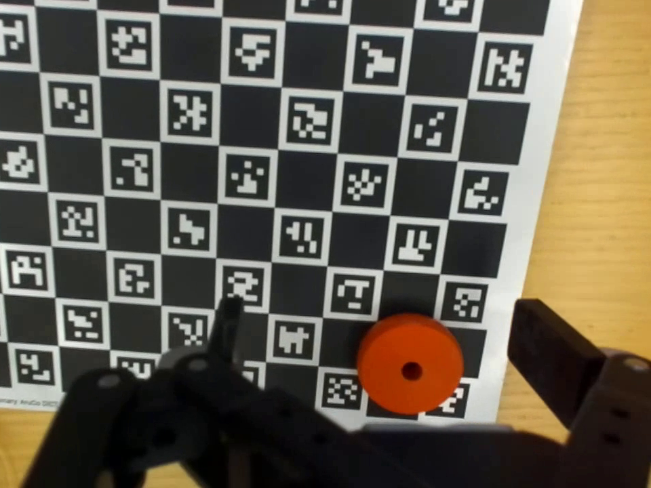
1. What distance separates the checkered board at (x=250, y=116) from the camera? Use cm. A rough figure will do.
16cm, roughly.
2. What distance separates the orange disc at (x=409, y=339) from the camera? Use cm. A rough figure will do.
18cm, roughly.
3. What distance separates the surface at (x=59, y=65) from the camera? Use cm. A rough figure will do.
16cm, roughly.
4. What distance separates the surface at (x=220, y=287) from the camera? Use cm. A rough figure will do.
18cm, roughly.
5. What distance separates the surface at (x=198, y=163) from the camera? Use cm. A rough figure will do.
17cm, roughly.
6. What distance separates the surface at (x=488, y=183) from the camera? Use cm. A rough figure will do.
17cm, roughly.
